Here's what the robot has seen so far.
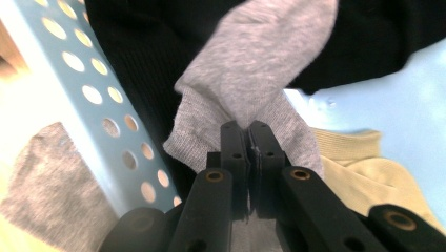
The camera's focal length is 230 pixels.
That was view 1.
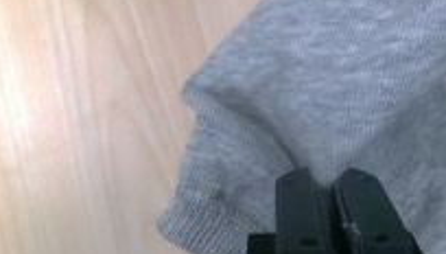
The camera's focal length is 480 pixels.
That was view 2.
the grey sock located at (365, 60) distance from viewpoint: 10.1 cm
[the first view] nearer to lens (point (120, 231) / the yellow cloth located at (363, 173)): point (120, 231)
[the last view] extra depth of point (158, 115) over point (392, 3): 7.4 cm
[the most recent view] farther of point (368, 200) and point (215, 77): point (215, 77)
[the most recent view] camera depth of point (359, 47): 10.1 cm
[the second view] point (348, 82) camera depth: 10.1 cm
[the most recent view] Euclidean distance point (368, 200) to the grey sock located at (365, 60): 3.2 cm
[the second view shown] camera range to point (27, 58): 19.1 cm
